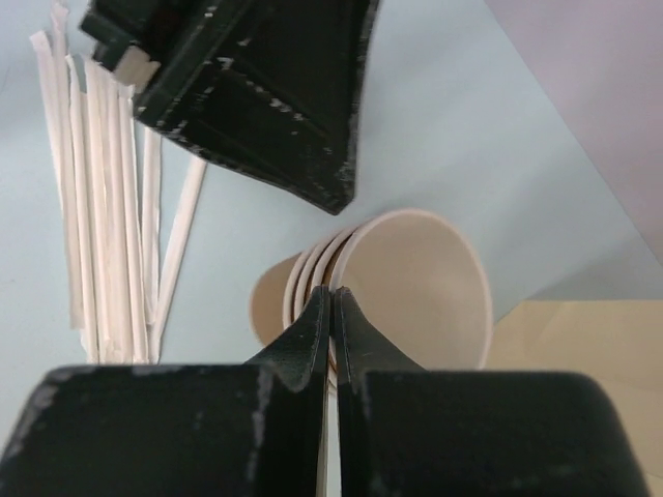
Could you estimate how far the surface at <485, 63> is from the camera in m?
0.364
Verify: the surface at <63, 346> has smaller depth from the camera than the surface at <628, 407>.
No
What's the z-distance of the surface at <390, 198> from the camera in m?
0.334
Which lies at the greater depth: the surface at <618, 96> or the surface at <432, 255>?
surface at <618, 96>
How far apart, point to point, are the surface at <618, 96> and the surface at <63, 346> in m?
0.454
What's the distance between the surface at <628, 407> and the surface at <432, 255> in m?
0.109
